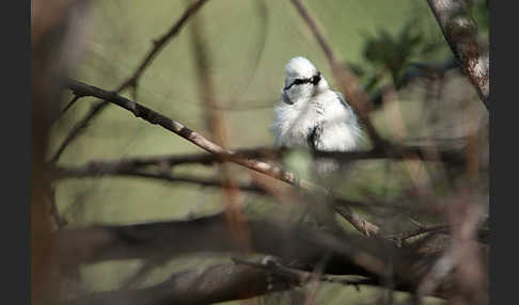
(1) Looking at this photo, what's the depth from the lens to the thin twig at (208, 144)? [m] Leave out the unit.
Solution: 0.655
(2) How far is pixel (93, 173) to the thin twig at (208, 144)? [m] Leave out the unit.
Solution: 0.081
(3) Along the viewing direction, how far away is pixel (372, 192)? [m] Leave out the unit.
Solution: 0.590
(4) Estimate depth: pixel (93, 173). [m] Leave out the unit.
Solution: 0.679
